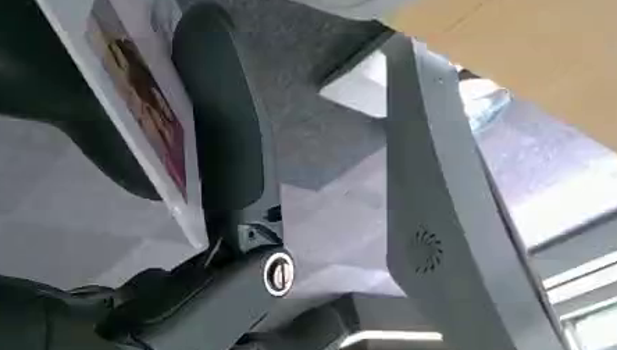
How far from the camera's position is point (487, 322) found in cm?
115.9

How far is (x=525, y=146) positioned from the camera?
2173 mm

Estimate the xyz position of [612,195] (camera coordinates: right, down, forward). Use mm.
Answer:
(1323, 87, 2807)

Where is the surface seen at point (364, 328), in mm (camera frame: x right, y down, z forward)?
(275, 778, 3107)

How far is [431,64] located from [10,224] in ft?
4.293

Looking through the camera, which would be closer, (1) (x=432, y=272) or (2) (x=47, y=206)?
(1) (x=432, y=272)

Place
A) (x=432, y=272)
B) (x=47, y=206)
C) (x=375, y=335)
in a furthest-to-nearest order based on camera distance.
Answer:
(x=375, y=335), (x=47, y=206), (x=432, y=272)

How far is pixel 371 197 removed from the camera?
2222 mm

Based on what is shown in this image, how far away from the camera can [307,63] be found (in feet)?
4.775

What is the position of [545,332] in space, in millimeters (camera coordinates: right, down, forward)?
(459, 309, 1239)

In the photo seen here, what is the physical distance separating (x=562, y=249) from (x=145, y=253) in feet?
7.122

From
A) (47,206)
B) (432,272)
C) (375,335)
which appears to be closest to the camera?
(432,272)

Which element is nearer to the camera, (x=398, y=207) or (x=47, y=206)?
(x=398, y=207)

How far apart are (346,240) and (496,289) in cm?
134.3

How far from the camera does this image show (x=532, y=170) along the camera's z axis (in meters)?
2.378

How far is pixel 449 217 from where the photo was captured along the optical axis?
49.30 inches

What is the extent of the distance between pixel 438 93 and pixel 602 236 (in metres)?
2.109

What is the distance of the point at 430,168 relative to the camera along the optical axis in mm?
1303

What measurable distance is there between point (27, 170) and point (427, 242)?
104.8 centimetres

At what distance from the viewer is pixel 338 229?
2.406 meters

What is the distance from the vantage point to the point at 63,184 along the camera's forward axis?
1.645m

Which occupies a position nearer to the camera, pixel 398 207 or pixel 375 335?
pixel 398 207

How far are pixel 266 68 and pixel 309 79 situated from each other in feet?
0.422
